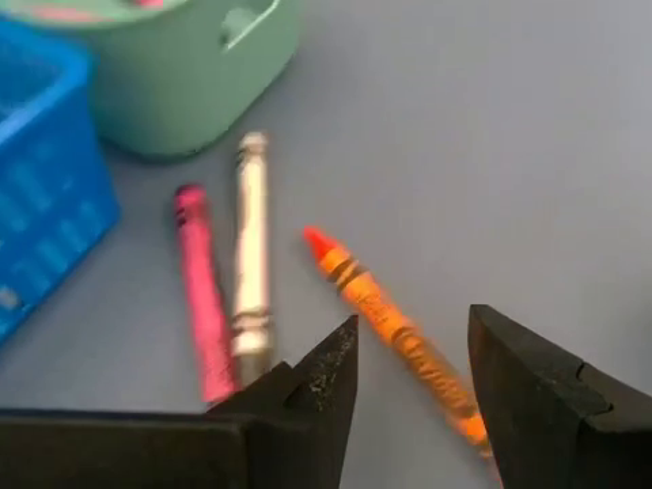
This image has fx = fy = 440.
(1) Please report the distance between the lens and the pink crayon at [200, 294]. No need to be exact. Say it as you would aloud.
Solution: Thirteen centimetres.
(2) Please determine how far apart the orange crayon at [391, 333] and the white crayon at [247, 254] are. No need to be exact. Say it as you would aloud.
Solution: Five centimetres.
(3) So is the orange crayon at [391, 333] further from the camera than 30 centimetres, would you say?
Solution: No.
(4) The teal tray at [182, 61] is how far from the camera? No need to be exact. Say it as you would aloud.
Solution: Twelve centimetres.
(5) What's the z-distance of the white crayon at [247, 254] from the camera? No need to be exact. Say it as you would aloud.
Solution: Thirteen centimetres.
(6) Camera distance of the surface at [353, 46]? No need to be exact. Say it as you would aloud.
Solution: Nineteen centimetres.
